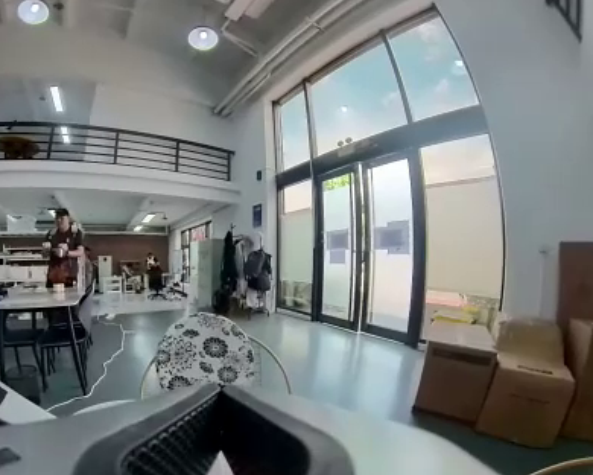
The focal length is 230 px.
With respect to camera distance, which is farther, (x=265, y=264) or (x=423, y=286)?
(x=265, y=264)

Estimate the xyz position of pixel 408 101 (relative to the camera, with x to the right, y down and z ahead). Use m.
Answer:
(1.527, -1.763, 2.907)

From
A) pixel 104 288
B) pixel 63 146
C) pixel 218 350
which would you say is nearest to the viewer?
pixel 218 350

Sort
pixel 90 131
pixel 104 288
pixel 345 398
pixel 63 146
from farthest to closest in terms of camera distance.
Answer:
pixel 104 288 → pixel 90 131 → pixel 63 146 → pixel 345 398

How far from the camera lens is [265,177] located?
4324mm

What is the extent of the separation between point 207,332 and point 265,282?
2935 mm

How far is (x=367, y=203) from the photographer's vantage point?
331.8 cm

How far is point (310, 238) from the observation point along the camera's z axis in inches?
155.47

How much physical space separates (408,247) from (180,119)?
15.505 feet

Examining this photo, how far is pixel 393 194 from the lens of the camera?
3092mm

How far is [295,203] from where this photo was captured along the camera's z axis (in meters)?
4.257

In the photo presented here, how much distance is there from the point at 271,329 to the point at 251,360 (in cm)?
246.7

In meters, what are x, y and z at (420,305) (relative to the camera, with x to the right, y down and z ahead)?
(1.481, 0.735, 2.638)

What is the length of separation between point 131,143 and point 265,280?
140.69 inches

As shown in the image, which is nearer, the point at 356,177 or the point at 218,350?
the point at 218,350

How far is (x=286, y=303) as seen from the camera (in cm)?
418.5

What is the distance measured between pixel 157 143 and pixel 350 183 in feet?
11.713

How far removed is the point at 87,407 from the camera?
0.817m

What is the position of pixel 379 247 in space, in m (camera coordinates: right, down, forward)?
(1.103, 0.115, 3.155)

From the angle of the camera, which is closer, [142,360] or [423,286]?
[142,360]

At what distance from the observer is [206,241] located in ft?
15.484

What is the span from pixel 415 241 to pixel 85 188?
4850mm

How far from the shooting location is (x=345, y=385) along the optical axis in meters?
1.721
